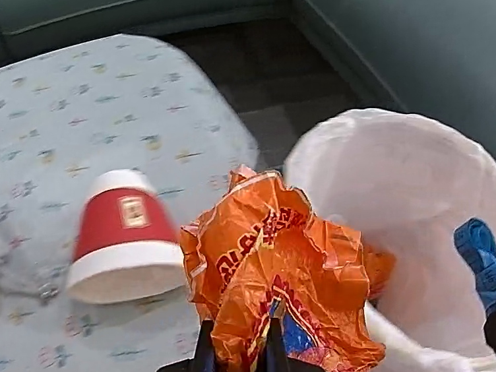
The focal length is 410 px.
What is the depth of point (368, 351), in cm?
15.6
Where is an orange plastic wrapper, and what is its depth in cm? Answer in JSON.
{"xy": [316, 278], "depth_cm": 15.3}
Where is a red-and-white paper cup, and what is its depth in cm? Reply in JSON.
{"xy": [126, 254], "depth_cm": 24.5}
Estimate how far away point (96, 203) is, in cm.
27.1
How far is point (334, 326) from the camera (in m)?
0.16
